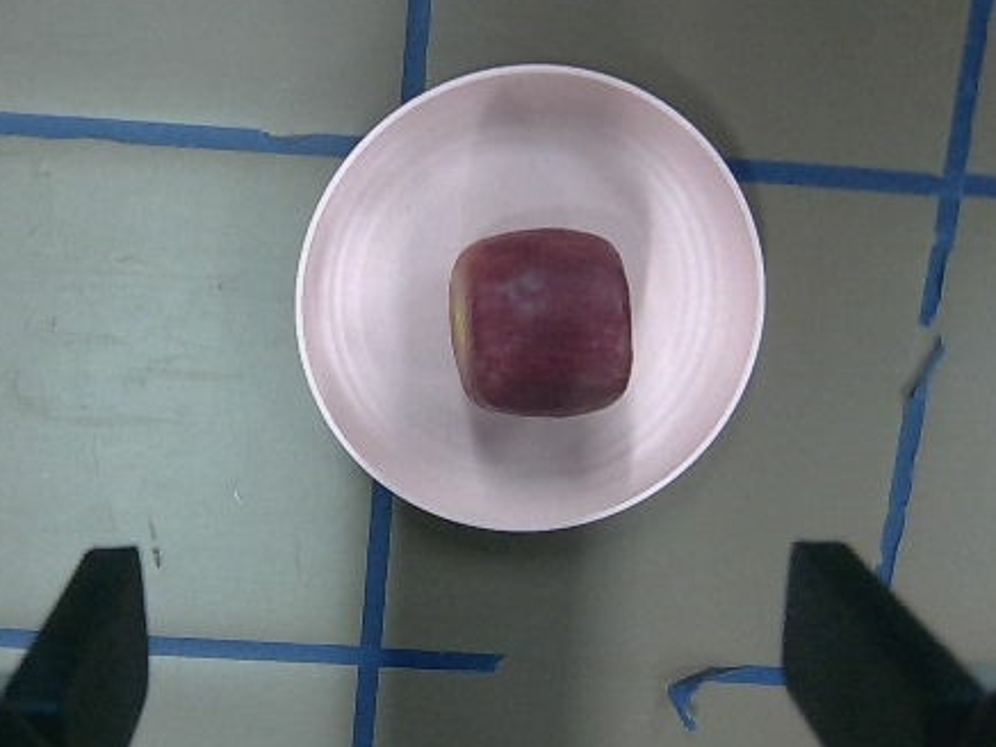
Q1. How wide does the bowl seen at 532,144 measure? (Unit: cm) No need to be exact.
A1. around 19 centimeters

Q2. Judging by the image, how wide do you think the apple seen at 536,297 is? (Unit: cm) No need to be exact.
A2. around 7 centimeters

Q3. From the bowl seen at 532,144, how far is the apple seen at 536,297? (Unit: cm) No need to be exact.
A3. around 9 centimeters

